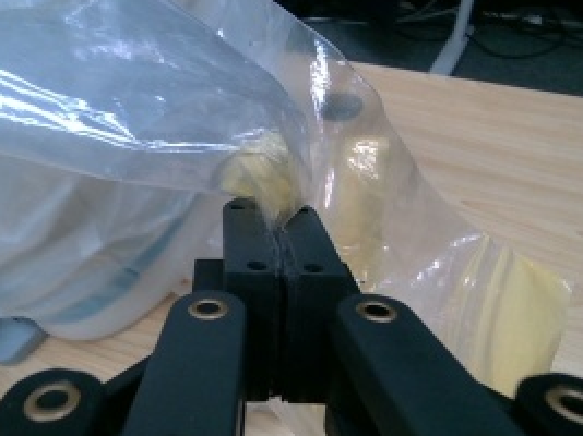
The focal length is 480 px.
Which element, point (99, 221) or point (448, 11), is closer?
point (99, 221)

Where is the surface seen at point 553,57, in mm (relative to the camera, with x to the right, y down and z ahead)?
(858, -532, 1699)

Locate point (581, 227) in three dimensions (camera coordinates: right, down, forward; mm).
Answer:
(198, 7, 357)

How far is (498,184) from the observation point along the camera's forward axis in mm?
388

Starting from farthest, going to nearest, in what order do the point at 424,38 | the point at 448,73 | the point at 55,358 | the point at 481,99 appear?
1. the point at 424,38
2. the point at 448,73
3. the point at 481,99
4. the point at 55,358

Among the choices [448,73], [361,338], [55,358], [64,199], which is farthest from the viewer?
[448,73]

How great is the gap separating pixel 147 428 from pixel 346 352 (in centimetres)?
3.2

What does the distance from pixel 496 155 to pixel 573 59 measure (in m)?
1.55

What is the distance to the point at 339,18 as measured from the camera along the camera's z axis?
195.5 centimetres

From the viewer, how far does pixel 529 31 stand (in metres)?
1.82

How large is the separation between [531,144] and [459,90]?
0.09 metres

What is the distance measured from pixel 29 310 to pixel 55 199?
0.09 m

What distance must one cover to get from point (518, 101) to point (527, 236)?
170mm

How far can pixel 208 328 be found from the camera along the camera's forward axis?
0.07 meters

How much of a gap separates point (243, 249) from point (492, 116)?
1.362 feet

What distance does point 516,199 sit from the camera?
0.38 m

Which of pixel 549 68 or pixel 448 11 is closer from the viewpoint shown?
pixel 549 68

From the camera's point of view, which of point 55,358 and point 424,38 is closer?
point 55,358

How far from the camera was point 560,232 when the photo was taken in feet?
1.16

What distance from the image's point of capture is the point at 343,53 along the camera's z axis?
1.77m

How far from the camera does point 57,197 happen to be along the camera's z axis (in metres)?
0.18

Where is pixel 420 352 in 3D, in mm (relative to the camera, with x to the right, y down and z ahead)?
(17, 18, 67)

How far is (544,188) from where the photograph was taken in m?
0.38
